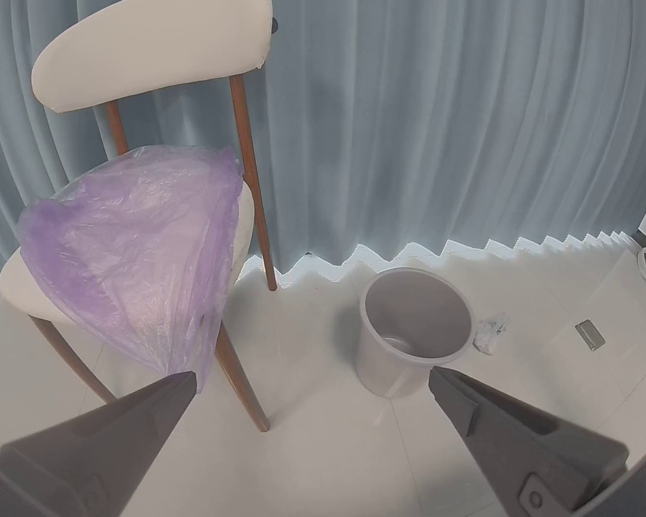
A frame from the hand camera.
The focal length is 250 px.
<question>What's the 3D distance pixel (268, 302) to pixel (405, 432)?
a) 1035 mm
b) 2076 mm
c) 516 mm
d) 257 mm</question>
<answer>c</answer>
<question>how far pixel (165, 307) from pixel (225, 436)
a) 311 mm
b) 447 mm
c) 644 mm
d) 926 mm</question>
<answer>b</answer>
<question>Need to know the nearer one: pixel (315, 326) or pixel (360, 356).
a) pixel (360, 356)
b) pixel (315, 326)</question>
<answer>a</answer>
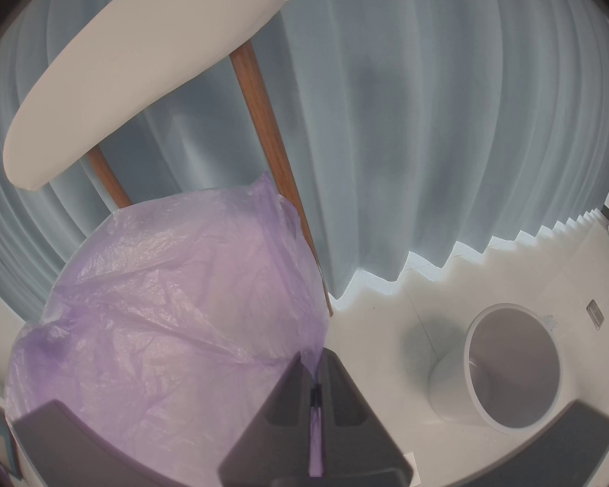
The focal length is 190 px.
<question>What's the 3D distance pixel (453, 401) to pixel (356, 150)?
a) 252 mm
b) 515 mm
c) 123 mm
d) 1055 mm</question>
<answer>b</answer>
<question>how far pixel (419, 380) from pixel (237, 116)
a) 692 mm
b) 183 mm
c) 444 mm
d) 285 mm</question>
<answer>a</answer>
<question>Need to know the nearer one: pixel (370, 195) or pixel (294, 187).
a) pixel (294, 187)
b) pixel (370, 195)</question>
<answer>a</answer>
